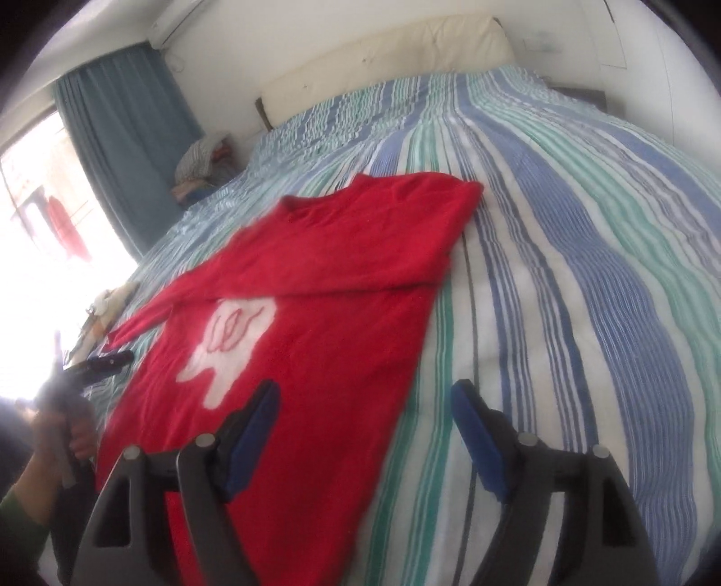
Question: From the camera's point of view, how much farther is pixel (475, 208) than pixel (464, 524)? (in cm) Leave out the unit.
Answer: 14.6

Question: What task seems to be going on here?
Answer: Someone seems to be folding a piece of clothing using hand-held grippers.

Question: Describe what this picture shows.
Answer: A red long-sleeved top with a white design lies on a bed with a striped cover, with gripper jaws in the foreground, a hand holding another device at the left, and a blue curtain beside a bright window.

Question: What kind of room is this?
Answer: A bedroom

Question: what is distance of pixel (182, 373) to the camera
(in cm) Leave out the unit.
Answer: 22.7

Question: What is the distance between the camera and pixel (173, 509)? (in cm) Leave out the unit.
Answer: 11.5

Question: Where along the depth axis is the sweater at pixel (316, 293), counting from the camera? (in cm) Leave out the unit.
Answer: 22.2

